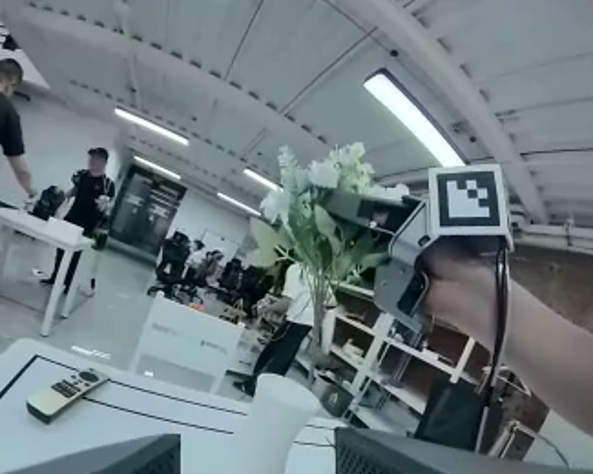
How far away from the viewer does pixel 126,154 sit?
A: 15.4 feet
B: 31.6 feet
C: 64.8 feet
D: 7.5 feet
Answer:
A
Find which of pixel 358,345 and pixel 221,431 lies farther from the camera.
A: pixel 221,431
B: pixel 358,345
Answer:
B
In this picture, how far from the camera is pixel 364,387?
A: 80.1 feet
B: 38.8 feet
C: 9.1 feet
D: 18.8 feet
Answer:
C
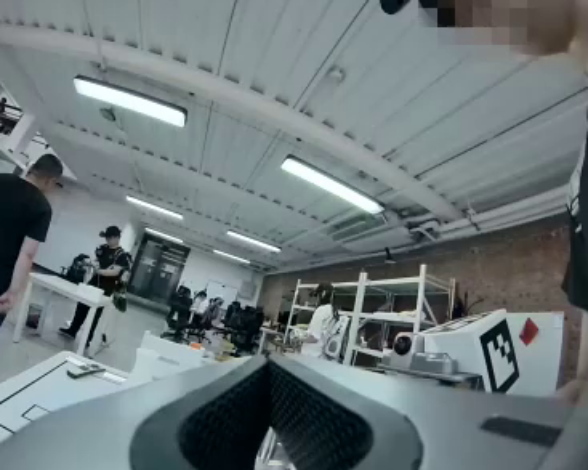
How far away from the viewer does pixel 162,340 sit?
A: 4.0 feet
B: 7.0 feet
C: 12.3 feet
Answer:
A
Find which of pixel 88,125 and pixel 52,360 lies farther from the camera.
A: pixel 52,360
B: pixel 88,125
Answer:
B
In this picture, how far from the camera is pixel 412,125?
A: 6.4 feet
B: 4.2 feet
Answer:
A
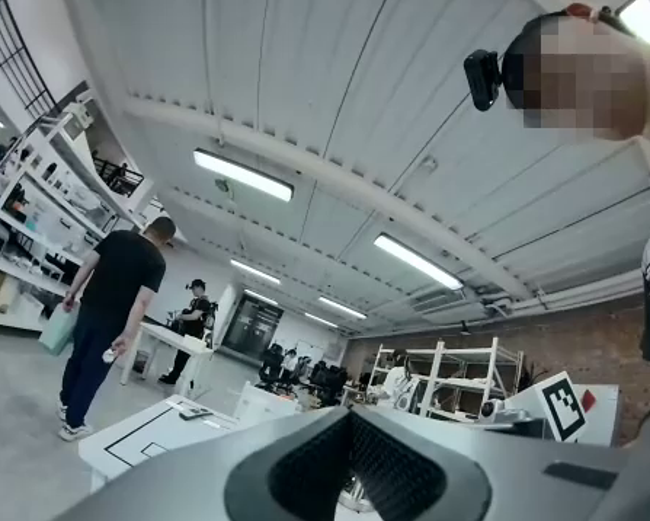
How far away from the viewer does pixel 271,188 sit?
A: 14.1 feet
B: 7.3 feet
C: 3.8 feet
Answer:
B
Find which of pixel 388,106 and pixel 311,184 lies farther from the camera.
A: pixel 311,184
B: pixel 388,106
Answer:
A
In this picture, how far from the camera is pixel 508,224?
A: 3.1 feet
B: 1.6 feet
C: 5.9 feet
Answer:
C
